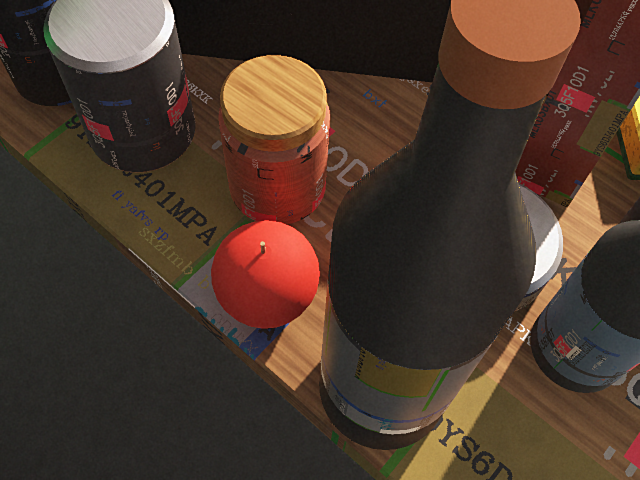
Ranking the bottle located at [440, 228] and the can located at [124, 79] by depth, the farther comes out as the can.
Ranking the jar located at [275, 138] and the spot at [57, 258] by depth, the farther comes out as the spot at [57, 258].
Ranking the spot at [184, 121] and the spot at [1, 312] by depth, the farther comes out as the spot at [1, 312].
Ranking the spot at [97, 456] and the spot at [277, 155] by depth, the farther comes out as the spot at [97, 456].
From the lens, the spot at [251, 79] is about 41.4 cm away.
